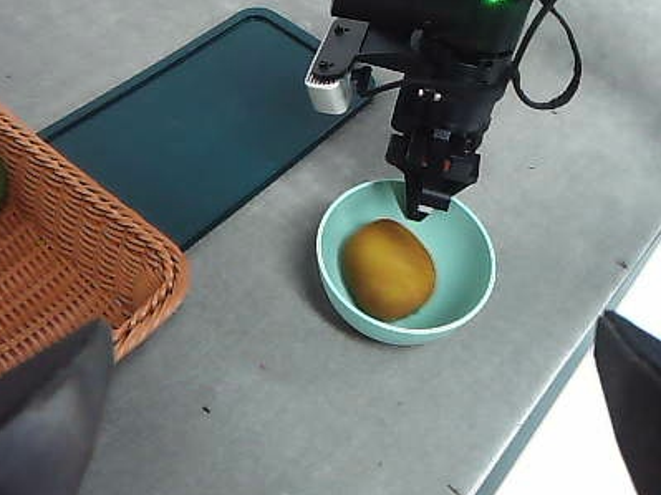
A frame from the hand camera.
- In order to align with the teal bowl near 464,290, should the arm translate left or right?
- right
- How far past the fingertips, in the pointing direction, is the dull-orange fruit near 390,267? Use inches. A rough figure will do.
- 13 inches
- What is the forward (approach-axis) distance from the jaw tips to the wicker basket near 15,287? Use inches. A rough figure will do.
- 13 inches
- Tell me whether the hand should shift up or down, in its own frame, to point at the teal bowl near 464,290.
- down
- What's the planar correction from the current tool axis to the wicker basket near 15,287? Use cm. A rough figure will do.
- 23 centimetres to the left and 19 centimetres down
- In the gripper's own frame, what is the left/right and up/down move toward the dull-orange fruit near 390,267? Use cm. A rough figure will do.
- 2 centimetres to the right and 17 centimetres down
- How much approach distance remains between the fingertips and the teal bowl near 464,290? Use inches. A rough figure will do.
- 13 inches
